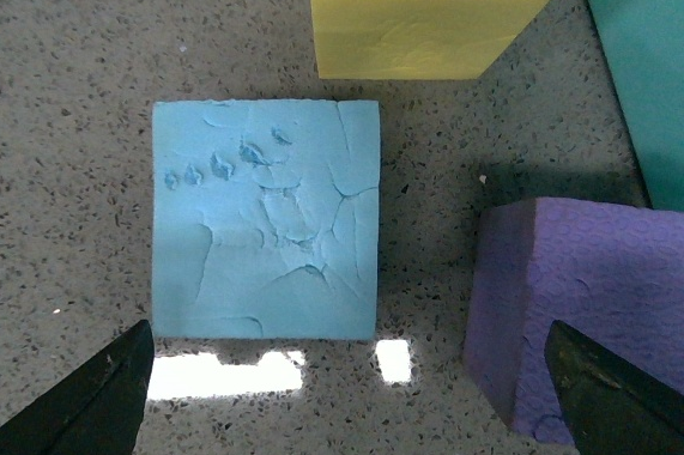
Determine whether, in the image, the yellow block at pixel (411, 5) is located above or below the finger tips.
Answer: above
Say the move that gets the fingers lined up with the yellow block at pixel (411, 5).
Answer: right 1.8 centimeters; up 5.9 centimeters
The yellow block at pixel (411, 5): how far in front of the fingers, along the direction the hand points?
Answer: 5.0 centimeters
